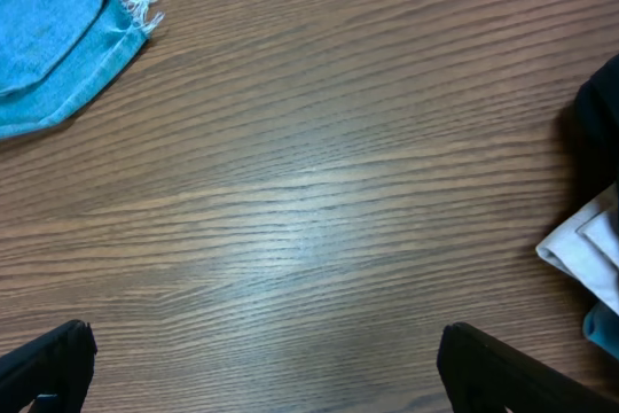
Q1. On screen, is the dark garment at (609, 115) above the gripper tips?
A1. yes

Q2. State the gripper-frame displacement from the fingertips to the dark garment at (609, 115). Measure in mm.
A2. 182 mm to the right; 33 mm up; 128 mm forward

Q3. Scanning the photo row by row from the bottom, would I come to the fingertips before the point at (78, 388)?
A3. no

